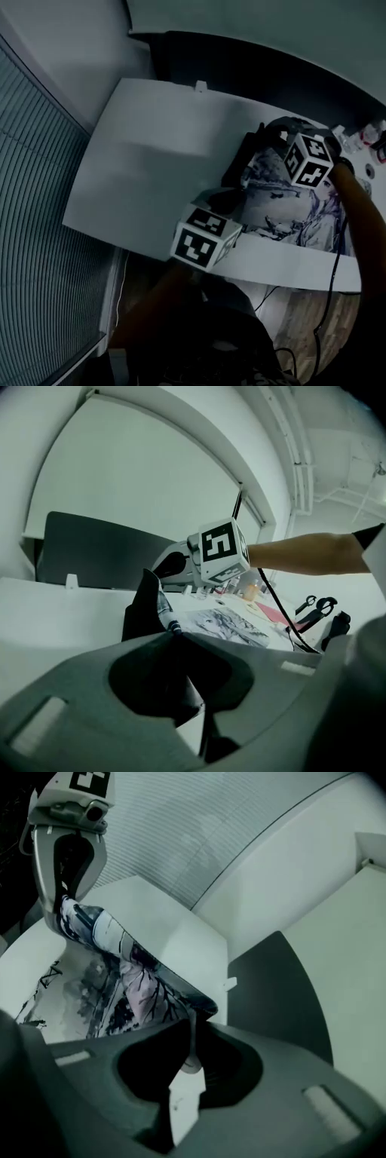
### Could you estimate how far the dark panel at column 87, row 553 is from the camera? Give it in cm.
approx. 27 centimetres

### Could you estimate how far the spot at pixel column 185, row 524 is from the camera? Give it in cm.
approx. 67 centimetres

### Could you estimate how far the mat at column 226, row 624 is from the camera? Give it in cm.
approx. 47 centimetres

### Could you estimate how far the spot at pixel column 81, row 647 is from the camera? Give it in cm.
approx. 15 centimetres

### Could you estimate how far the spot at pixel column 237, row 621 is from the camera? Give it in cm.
approx. 54 centimetres

